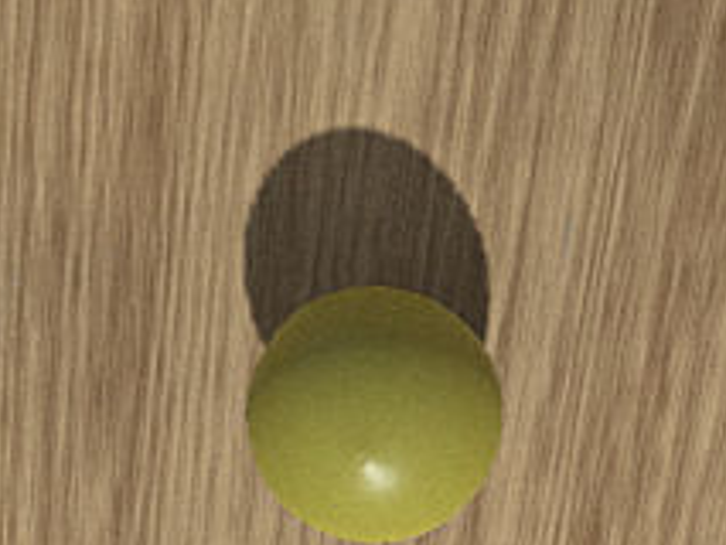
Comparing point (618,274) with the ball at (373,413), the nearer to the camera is the ball at (373,413).
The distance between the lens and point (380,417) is 20.5 cm.
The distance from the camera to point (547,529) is 24.8 cm.
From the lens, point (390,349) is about 20.9 cm away.
